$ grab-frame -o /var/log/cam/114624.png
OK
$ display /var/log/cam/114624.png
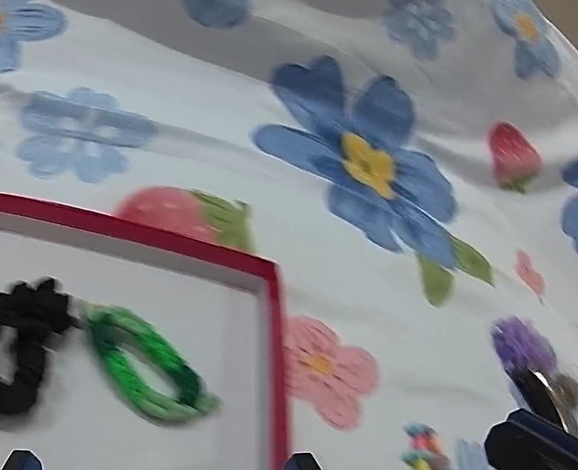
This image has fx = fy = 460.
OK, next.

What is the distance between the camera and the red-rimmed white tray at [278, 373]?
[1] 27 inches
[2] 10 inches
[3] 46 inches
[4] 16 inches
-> 2
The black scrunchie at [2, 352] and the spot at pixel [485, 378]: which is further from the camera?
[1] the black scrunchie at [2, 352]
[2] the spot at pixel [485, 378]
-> 2
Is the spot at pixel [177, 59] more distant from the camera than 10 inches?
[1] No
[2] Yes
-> 2
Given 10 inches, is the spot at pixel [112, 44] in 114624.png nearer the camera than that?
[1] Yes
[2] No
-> 2
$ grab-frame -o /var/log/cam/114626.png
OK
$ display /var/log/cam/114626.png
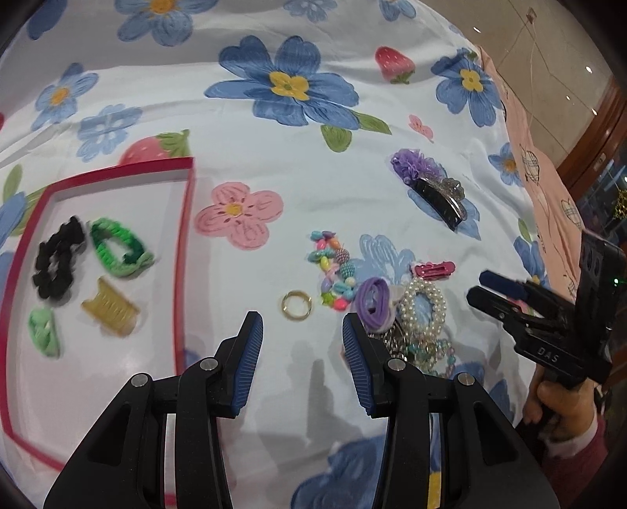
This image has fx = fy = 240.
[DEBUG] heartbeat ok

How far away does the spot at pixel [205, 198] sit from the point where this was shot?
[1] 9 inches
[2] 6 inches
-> 1
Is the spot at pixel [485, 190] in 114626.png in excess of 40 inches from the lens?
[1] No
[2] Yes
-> 1
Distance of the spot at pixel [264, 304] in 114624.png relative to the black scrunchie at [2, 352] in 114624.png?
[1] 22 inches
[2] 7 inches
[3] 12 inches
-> 2
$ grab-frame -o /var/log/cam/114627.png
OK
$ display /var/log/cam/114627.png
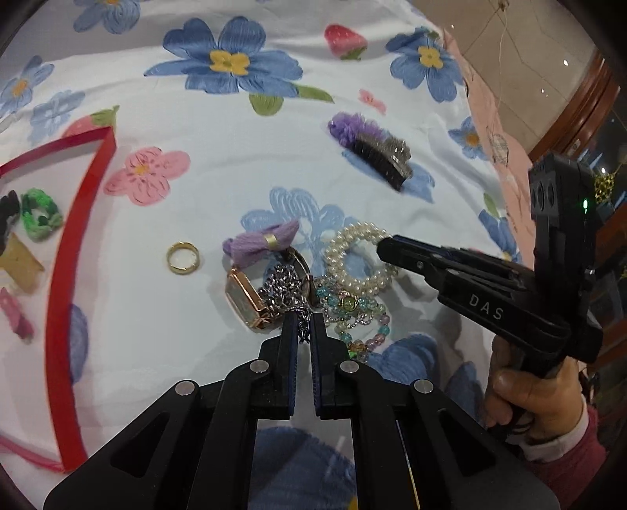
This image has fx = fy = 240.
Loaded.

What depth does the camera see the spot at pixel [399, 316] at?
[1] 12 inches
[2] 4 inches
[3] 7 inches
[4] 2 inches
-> 3
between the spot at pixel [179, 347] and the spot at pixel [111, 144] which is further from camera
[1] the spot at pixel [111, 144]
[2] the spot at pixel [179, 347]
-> 1
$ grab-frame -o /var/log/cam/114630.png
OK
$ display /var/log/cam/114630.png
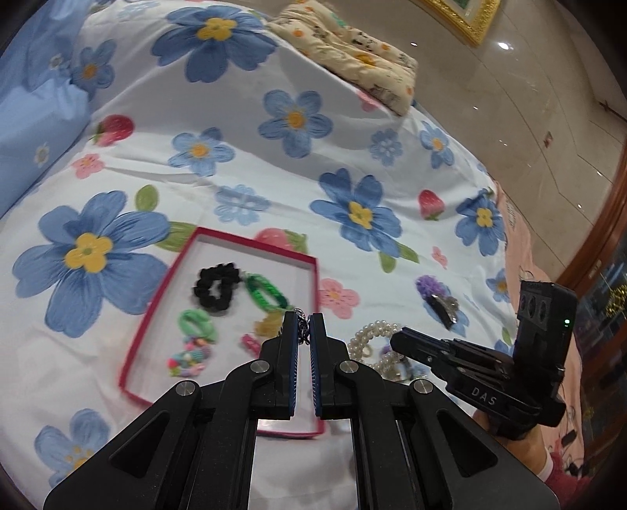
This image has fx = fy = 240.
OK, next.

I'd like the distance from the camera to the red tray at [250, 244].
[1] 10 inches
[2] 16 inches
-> 2
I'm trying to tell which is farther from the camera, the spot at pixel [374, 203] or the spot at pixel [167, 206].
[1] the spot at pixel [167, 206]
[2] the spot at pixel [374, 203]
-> 2
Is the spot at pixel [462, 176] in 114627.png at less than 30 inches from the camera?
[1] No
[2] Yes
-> 2
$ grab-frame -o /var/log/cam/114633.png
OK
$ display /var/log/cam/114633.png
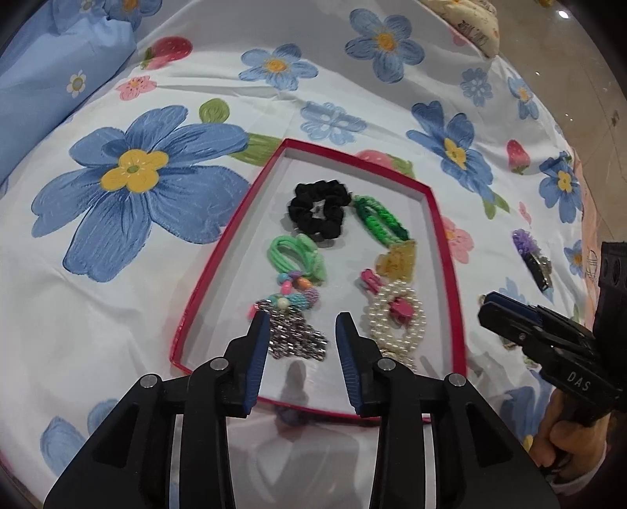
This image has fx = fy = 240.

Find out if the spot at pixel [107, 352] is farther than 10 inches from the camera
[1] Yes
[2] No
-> 2
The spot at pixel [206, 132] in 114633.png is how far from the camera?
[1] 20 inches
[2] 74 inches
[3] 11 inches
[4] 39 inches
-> 3
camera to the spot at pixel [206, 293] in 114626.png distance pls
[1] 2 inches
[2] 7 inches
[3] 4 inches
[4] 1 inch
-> 2
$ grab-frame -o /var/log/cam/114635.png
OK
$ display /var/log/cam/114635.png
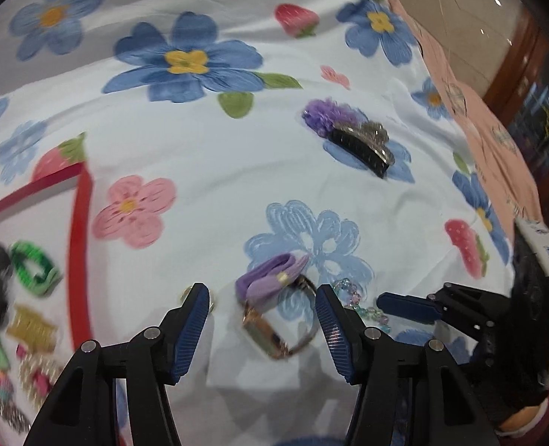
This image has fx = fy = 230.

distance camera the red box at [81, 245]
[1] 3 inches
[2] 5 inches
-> 2
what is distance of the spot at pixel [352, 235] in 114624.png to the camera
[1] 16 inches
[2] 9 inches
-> 1
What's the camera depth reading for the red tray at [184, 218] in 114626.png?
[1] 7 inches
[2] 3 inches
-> 1
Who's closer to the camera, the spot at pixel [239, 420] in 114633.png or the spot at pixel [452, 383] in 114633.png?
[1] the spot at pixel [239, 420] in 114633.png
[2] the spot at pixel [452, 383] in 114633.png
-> 2
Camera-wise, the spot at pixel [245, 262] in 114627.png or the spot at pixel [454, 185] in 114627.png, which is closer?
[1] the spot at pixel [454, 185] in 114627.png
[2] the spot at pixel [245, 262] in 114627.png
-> 2
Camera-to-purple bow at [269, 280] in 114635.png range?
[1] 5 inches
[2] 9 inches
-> 1
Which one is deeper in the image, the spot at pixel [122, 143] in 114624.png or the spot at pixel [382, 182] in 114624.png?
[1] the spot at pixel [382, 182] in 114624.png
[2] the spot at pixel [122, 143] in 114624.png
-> 1
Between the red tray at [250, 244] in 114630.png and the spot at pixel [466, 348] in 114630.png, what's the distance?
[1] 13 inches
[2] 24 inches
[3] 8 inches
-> 1
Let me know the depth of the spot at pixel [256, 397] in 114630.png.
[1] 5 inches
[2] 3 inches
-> 2
